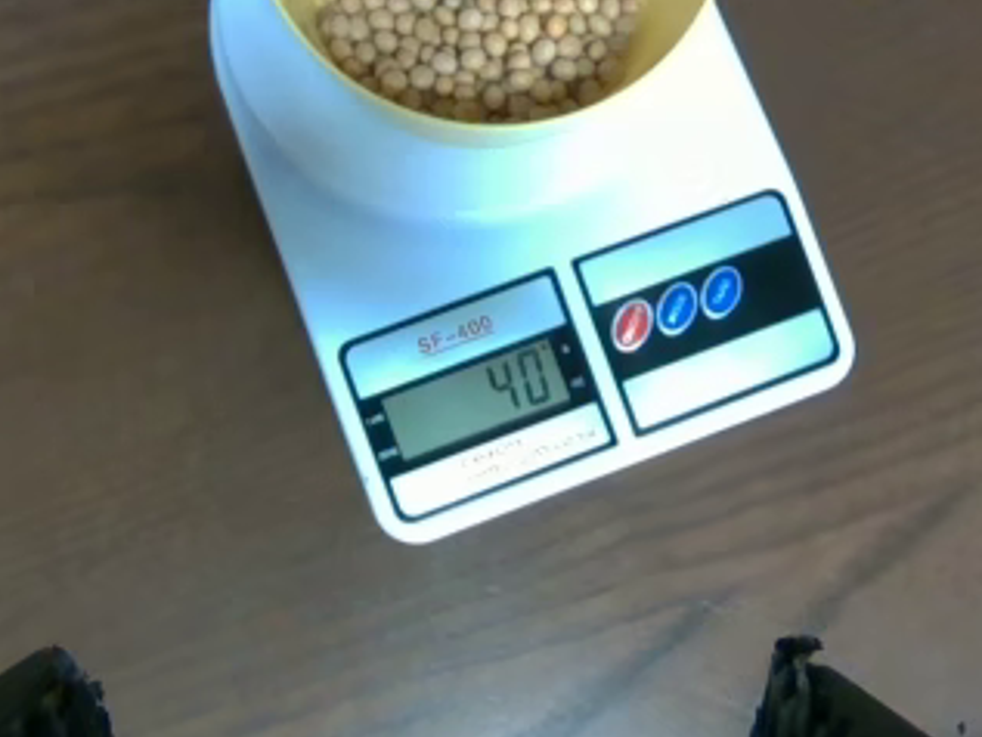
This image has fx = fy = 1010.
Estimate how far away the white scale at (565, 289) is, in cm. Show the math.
Actual size ≈ 14.9 cm
Edge pixels: (277, 239), (741, 65)
Size in pixels = √((741 − 277)² + (239 − 65)²) = 496 px
Depth = focal length × actual size / size in pixels = 1010 × 14.9 / 496 = 30.3 cm
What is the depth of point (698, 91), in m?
0.303
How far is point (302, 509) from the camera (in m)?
0.303
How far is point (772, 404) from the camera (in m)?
0.297
